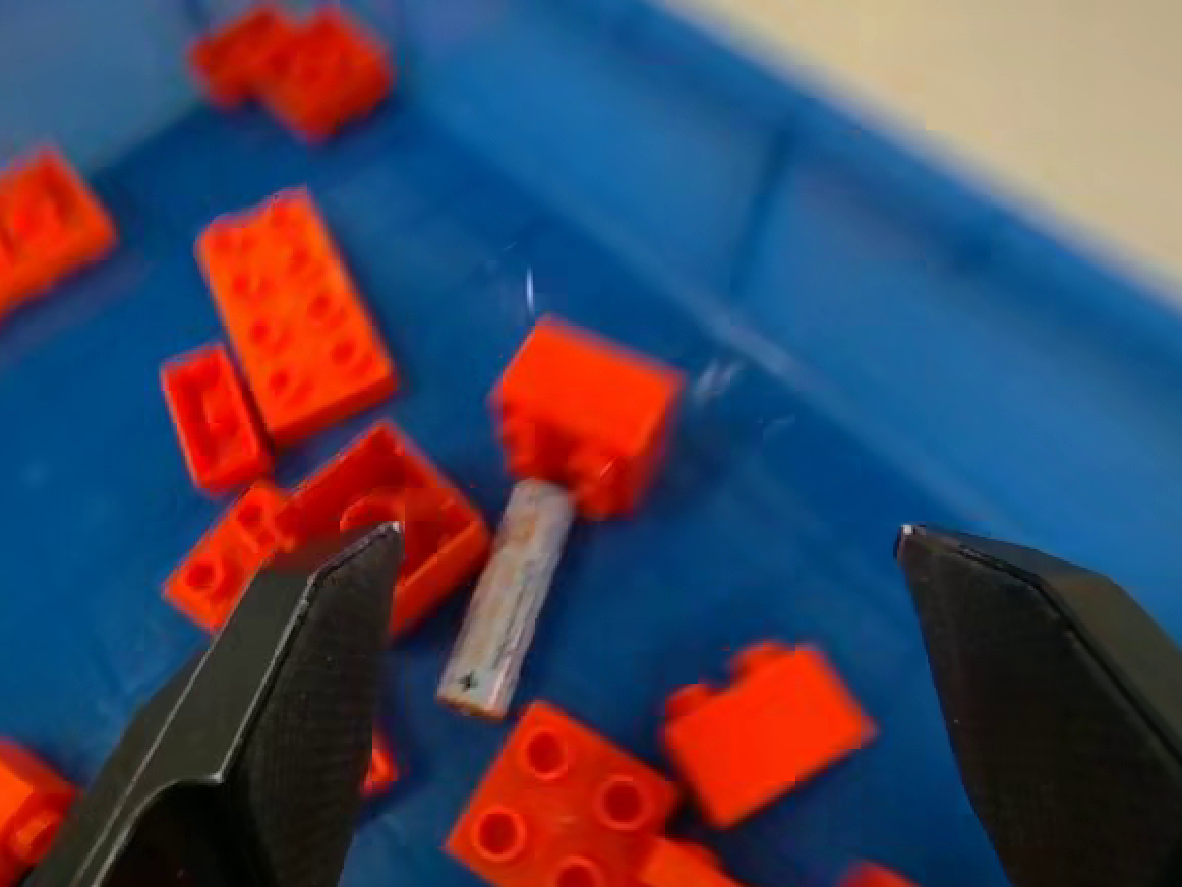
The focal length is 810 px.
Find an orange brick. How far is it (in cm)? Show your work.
Position in the image: (580, 411)
Endpoints: (499, 384), (664, 460)
Span in the image = √((664 − 499)² + (460 − 384)²) = 182 px
Actual span ≈ 3.8 cm
Distance = focal length × actual span / span in the image = 810 × 3.8 / 182 = 16.9 cm
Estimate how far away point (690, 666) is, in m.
0.155
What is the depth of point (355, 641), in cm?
8.3
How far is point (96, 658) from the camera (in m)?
0.168
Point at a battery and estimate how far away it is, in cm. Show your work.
Position in the image: (505, 597)
Endpoints: (466, 713), (552, 485)
Span in the image = √((552 − 466)² + (713 − 485)²) = 244 px
Actual span ≈ 4.9 cm
Distance = focal length × actual span / span in the image = 810 × 4.9 / 244 = 16.3 cm
